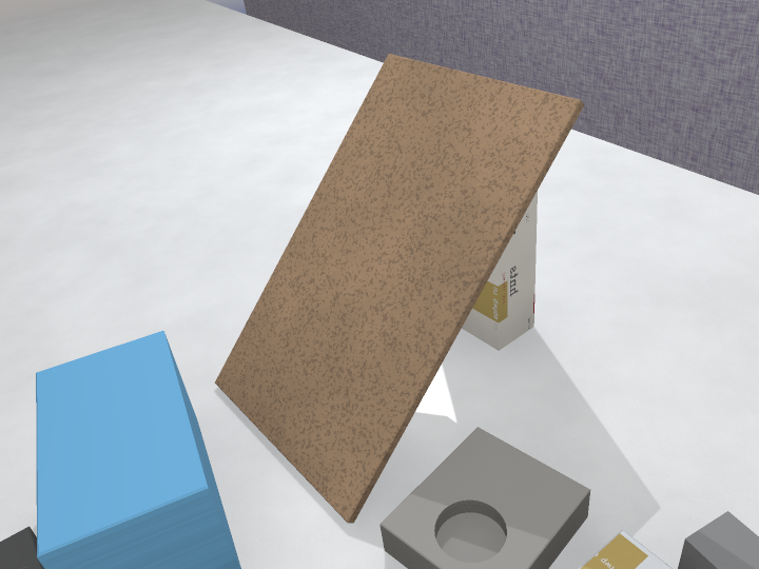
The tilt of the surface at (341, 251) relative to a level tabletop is 44°.
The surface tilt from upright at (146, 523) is 0°.
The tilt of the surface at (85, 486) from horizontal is 0°.
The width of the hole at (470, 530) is 3 centimeters.
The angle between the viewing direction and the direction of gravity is 55°.
